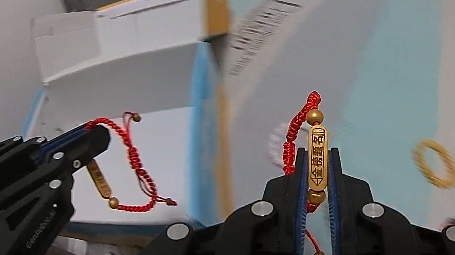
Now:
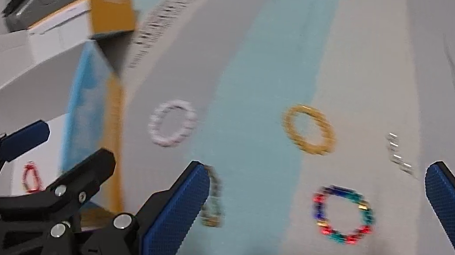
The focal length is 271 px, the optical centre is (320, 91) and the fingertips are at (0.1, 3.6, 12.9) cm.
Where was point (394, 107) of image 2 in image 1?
out of view
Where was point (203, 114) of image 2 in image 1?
[334, 139]
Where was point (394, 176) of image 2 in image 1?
out of view
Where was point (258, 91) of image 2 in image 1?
[386, 121]
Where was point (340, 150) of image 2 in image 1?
out of view
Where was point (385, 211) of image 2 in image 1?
out of view
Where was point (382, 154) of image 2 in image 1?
out of view
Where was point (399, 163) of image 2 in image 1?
out of view
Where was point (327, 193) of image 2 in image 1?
[452, 223]
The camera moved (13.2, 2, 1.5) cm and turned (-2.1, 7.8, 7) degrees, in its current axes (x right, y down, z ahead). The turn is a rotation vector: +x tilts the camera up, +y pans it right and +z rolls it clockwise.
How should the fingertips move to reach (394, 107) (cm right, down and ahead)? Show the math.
In image 1: out of view, so can't triangulate
Estimated depth ≈ 35.7 cm
Right of the camera ≈ 10.0 cm
Down from the camera ≈ 2.2 cm
From the fingertips = (right, down, depth) − fingertips = (10.0, 2.2, 35.7) − (0.1, 3.6, 12.9) = (9.9, -1.4, 22.8) cm
If I closed now, would that point be between the fingertips? no
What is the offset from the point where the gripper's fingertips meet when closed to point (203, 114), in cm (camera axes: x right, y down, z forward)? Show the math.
In image 1: (334, 139)
Lens distortion: too large to triangulate
Estimated depth ≈ 34.3 cm
Right of the camera ≈ -16.0 cm
Down from the camera ≈ 3.2 cm
From the fingertips = (right, down, depth) − fingertips = (-16.0, 3.2, 34.3) − (0.1, 3.6, 12.9) = (-16.1, -0.4, 21.4) cm
If I closed now, would that point be between the fingertips? no
